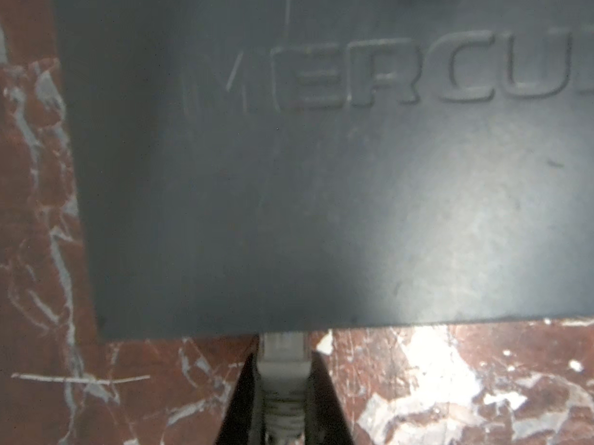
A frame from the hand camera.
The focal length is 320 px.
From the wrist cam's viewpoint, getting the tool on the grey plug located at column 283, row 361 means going up.
